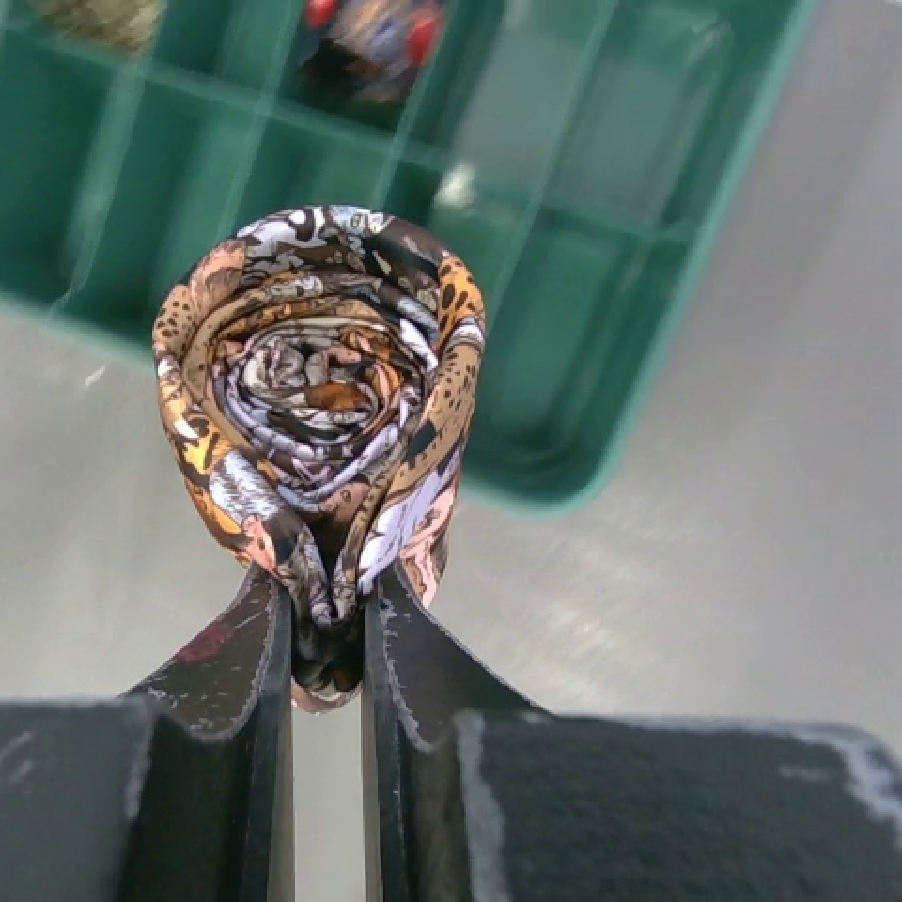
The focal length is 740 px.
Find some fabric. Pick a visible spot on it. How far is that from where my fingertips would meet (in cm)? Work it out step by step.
Where the fingertips would meet: at (336, 557), depth ~ 14.9 cm
Fabric: at (320, 346), depth ~ 14.5 cm
Ahead = object depth - fingertip depth = 14.5 - 14.9 = -0.4 cm
Right of the fingertips ~ -0.3 cm
Down from the fingertips ~ -4.2 cm
Distance = sqrt(ahead**2 + right**2 + down**2) = sqrt((-0.4)**2 + (-0.3)**2 + (-4.2)**2) = 4.2 cm
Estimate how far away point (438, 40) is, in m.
0.292
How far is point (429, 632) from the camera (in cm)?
9.8
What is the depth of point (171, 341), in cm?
13.8
